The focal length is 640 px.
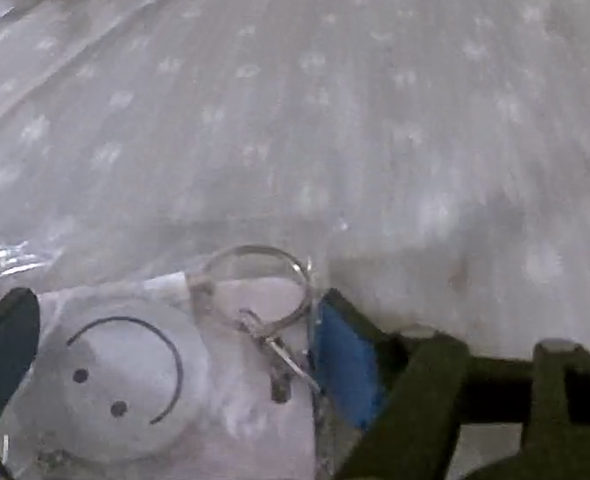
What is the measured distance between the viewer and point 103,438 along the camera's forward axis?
4.90 inches

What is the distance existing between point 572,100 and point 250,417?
0.600ft

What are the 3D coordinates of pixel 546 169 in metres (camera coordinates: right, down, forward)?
(0.085, -0.021, 0.207)

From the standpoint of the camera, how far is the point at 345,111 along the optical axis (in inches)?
9.49

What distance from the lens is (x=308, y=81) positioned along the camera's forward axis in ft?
0.859

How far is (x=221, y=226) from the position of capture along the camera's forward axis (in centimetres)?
19.8

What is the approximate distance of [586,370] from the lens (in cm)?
8.6

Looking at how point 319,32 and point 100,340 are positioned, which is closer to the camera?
point 100,340

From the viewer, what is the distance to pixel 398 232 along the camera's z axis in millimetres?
191

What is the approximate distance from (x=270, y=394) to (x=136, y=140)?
5.42 inches

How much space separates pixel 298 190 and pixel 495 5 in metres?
0.179

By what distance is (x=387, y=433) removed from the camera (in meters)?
0.074

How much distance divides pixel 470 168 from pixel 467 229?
0.098ft

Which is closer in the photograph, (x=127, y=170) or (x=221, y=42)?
(x=127, y=170)

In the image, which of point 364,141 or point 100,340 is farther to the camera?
point 364,141

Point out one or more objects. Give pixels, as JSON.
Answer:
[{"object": "metal key ring", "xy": [263, 278]}]

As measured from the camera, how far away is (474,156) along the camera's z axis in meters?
0.216

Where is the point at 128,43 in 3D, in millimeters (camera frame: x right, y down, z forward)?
(-81, -97, 304)
